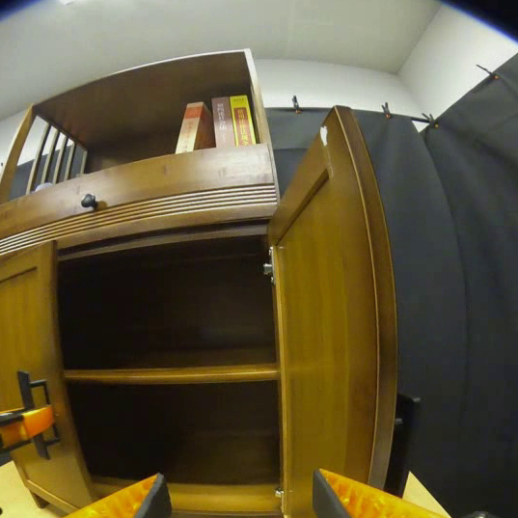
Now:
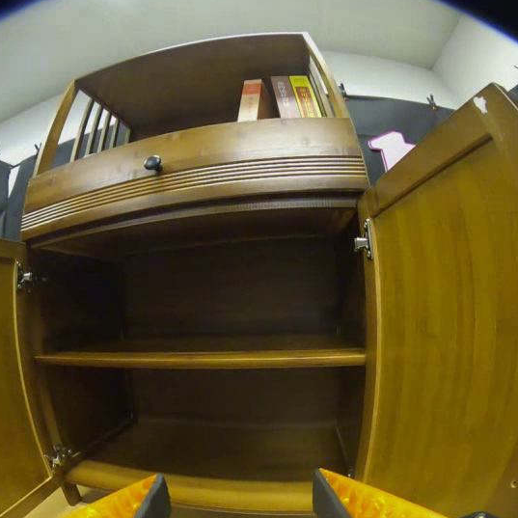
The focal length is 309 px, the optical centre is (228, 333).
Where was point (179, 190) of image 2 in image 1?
[116, 225]
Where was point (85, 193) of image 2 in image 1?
[35, 227]
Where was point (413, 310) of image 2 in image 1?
[302, 332]
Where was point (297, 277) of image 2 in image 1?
[239, 293]
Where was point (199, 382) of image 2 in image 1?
[153, 394]
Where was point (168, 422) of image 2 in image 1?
[127, 432]
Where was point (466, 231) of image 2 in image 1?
[324, 266]
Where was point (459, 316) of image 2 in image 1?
[323, 343]
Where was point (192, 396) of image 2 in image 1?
[147, 407]
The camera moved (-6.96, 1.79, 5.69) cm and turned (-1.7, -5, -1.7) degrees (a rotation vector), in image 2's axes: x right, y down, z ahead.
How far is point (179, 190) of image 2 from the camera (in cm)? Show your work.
Match in image 1: (116, 225)
Lens distortion: too large to triangulate
Depth: about 40.2 cm
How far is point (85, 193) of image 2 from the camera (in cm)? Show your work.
Match in image 1: (35, 227)
Lens distortion: too large to triangulate
Depth: about 43.5 cm
